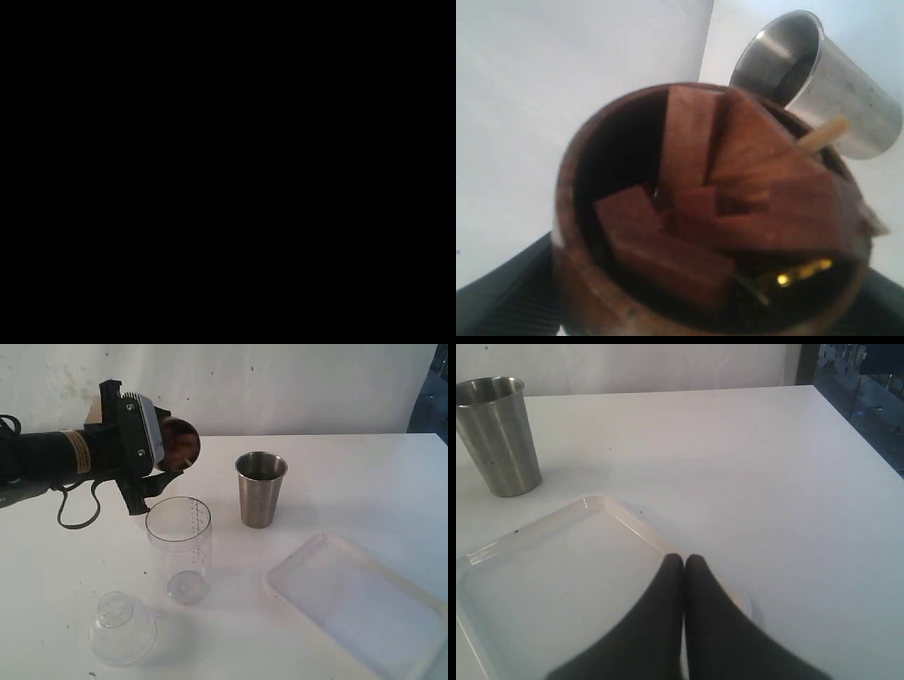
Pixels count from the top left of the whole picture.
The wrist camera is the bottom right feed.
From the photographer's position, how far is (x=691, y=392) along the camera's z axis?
726mm

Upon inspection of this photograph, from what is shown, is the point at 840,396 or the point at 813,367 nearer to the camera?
the point at 813,367

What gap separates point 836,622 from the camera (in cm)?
27.5

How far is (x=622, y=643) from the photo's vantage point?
0.221ft

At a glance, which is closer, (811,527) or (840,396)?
(811,527)

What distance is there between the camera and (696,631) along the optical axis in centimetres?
7.6

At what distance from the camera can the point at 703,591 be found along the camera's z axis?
0.299 feet

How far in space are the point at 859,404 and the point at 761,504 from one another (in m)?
1.97

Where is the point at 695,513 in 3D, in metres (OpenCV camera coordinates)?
(0.019, 0.019, 0.393)

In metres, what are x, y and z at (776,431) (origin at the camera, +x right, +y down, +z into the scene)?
(0.157, -0.106, 0.560)

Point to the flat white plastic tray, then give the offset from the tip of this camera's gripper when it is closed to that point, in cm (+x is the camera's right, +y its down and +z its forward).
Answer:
[533, 561], offset (-14.4, 3.1, 22.2)

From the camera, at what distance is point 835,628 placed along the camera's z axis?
270 millimetres

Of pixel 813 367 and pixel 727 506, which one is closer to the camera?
pixel 727 506

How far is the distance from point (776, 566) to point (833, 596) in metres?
0.05

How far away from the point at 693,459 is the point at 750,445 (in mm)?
94

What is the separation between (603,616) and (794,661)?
250 mm

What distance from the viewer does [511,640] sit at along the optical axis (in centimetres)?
27.3

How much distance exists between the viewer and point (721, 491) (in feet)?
1.40
